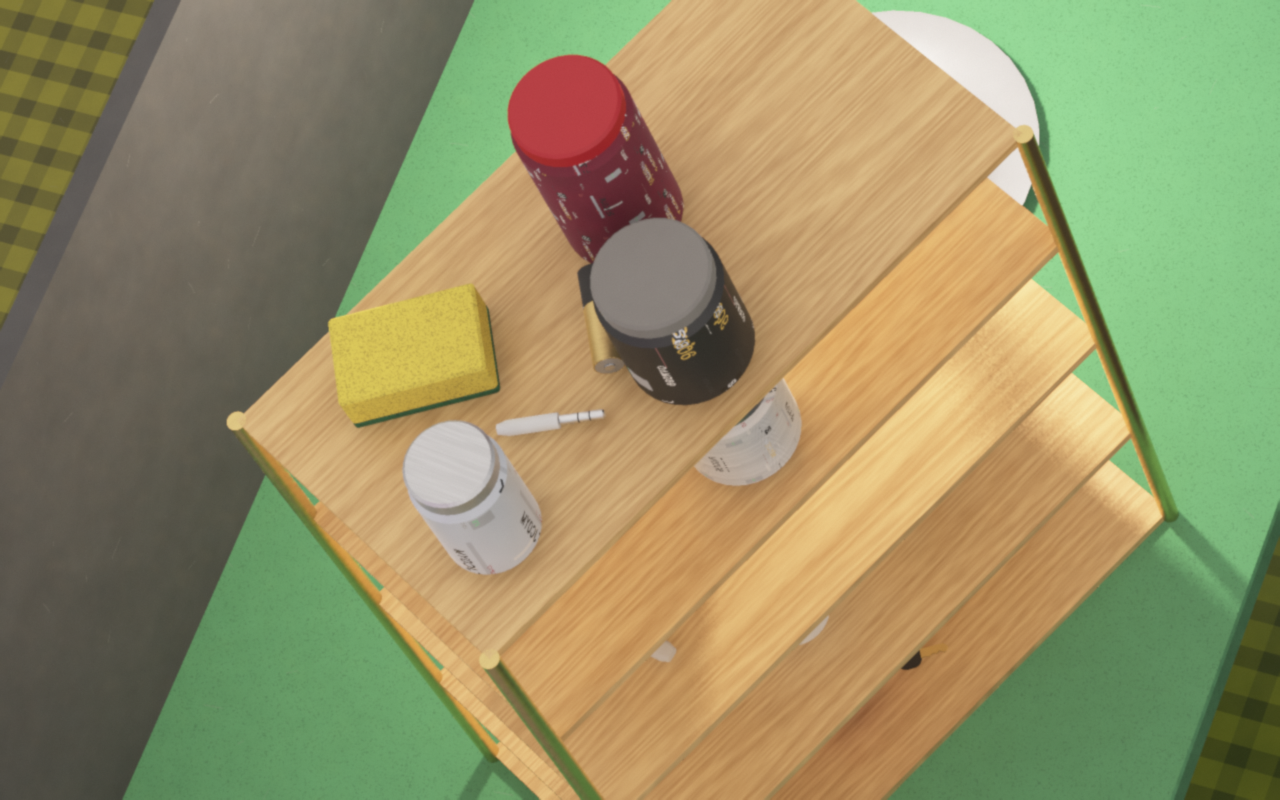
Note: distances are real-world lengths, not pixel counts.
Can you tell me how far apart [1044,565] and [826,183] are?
59.0cm

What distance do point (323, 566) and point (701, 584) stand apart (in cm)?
66.0

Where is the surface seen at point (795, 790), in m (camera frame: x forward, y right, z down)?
(3.558, 0.114, 0.287)

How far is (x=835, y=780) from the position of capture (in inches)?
139.88

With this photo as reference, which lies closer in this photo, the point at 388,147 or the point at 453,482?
the point at 453,482

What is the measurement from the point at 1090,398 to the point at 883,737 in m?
0.301

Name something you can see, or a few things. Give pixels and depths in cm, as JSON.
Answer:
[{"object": "jar", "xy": [589, 151], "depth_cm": 296.6}]

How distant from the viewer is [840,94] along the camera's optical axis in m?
3.112

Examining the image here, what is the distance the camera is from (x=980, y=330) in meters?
3.347

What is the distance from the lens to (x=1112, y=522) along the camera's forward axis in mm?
3585

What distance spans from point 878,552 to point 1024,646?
0.991ft

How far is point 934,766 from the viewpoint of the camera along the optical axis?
3.546m

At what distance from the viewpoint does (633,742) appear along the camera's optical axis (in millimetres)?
3280

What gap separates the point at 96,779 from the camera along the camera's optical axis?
3658 millimetres

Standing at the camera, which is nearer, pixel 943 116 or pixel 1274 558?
pixel 943 116

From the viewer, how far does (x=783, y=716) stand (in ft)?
11.230

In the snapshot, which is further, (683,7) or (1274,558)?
(1274,558)

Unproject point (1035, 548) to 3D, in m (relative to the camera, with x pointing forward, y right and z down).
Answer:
(3.592, 0.293, 0.110)
